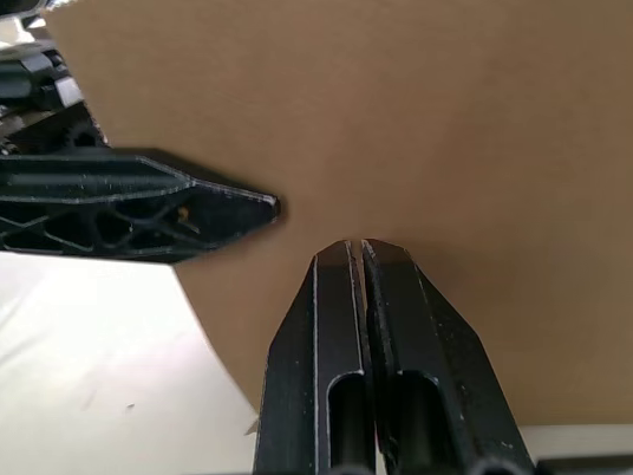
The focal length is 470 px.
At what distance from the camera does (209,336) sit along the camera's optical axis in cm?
12.8

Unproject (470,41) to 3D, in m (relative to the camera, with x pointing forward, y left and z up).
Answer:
(0.071, -0.024, 0.031)

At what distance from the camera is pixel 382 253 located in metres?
0.086

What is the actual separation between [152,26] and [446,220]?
67 millimetres

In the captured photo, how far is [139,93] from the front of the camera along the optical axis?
0.097 m

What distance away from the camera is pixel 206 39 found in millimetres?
85

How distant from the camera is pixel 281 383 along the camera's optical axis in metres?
0.062

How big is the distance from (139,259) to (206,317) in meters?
0.023

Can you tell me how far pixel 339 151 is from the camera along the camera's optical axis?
91 mm

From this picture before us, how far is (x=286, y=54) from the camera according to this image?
0.271 feet

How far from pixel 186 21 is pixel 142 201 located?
42 millimetres

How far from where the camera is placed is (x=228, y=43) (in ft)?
0.277

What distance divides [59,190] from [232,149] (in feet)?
0.142

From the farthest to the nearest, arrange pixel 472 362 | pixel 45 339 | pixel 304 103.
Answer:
pixel 45 339, pixel 304 103, pixel 472 362

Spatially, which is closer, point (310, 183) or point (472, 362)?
point (472, 362)

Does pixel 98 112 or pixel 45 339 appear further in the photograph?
pixel 45 339

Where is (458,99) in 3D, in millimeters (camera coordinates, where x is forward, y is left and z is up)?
(78, -24, 23)

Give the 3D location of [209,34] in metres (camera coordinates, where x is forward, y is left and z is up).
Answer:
(0.084, 0.020, 0.037)

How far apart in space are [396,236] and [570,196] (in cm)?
3.3

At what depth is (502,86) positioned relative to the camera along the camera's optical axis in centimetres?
7.4

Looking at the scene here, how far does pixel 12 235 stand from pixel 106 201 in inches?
1.12

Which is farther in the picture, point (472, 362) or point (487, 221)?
point (487, 221)

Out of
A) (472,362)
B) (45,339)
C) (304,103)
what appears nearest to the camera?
(472,362)
